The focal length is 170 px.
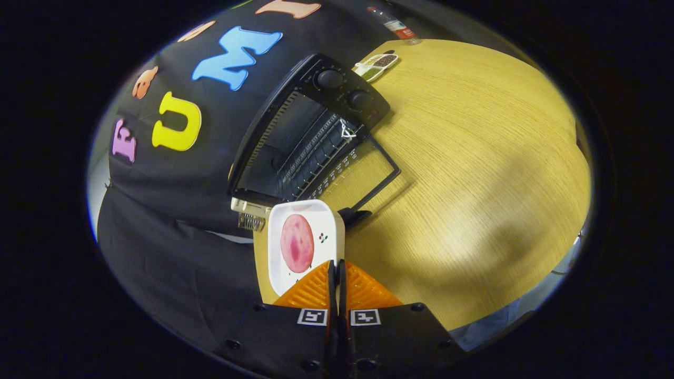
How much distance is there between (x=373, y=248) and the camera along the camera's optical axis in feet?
0.800

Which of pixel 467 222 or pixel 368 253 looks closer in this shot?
pixel 467 222

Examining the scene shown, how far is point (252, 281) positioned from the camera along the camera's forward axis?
2.104 ft

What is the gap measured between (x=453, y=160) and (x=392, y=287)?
0.693 ft

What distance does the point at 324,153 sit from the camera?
321 mm

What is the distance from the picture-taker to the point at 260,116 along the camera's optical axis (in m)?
0.207

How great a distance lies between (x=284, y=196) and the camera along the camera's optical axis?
0.397 m

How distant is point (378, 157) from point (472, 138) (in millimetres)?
159

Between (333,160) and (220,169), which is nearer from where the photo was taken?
(333,160)

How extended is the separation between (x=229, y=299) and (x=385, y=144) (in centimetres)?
87.0

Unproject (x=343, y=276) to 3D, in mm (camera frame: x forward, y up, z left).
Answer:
(113, -67, -2)

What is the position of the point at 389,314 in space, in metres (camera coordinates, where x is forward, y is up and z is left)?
(0.061, -0.064, -0.023)

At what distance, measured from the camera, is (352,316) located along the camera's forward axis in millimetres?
61

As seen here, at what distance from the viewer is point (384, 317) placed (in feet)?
0.194

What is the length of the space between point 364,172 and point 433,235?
16.6cm

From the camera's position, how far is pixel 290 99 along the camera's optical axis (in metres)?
0.202

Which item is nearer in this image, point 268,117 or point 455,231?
point 455,231
